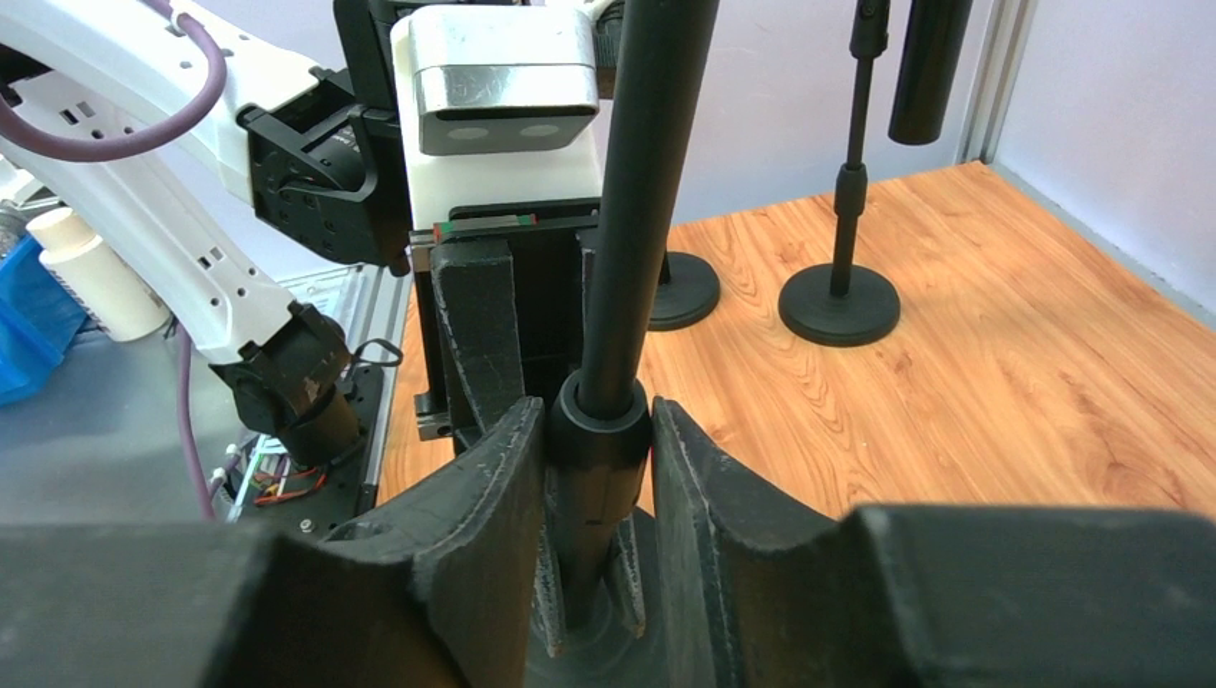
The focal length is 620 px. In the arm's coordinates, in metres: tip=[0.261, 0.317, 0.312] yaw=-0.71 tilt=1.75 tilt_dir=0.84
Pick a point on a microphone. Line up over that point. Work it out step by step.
Microphone: pixel (931, 68)
Going straight down, the gripper lands at: (606, 538)
Error right in the picture ≈ 0.220 m
Error up in the picture ≈ 0.326 m
Picture right, in the arm's axes = (cos(yaw), sin(yaw)) = (cos(-0.71), sin(-0.71)) = (0.758, -0.652)
Picture up, in the arm's axes = (-sin(yaw), cos(yaw)) = (0.652, 0.758)
Move = error right × picture right + error up × picture up = 0.220 × (0.758, -0.652) + 0.326 × (0.652, 0.758) = (0.379, 0.104) m
Target = tip + move = (0.261, 0.317) + (0.379, 0.104) = (0.640, 0.421) m
Distance to move = √(0.379² + 0.104²) = 0.393 m
Lined up already (within 0.02 m)? 0.393 ≥ 0.02, so no
